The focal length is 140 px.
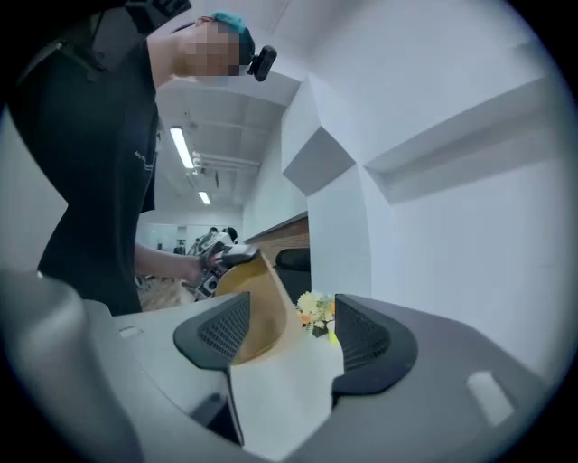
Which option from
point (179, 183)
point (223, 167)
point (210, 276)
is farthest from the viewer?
point (179, 183)

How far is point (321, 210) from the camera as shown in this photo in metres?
0.691

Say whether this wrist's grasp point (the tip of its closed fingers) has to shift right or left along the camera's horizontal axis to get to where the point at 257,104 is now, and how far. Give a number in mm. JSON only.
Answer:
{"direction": "left", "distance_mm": 422}

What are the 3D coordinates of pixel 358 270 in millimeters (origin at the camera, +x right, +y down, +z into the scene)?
(254, 159, 459)

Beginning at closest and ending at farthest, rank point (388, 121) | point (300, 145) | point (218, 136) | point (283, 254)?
point (388, 121) → point (300, 145) → point (283, 254) → point (218, 136)

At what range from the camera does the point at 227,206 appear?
4.514 meters

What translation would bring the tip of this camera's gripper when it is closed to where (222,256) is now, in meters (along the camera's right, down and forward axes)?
(-0.124, 0.003, 0.141)

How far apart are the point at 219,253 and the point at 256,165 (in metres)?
2.594

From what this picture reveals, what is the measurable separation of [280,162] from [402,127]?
129.1 cm

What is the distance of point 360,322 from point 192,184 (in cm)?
419.9

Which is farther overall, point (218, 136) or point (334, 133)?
point (218, 136)

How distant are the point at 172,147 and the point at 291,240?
291.3 cm

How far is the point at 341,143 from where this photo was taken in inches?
18.03

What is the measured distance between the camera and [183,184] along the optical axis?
3.387m

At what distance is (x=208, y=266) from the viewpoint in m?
0.249

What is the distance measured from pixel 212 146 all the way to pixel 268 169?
1.417 meters

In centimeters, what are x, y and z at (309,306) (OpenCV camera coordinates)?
(6.6, 26.3, 42.0)

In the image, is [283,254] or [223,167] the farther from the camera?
[223,167]

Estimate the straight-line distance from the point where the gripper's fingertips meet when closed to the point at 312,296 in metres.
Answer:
0.389

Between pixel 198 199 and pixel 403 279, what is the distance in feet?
17.318

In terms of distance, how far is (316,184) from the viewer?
0.691 metres

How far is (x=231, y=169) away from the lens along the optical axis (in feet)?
8.176

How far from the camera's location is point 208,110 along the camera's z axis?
4.715 ft

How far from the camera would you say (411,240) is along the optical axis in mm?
428

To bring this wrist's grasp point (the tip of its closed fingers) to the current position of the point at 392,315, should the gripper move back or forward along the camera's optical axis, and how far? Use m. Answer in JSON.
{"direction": "back", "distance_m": 0.055}

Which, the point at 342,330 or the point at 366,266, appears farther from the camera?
the point at 366,266

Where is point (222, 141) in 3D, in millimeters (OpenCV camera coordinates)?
(-1227, -1575, 2111)
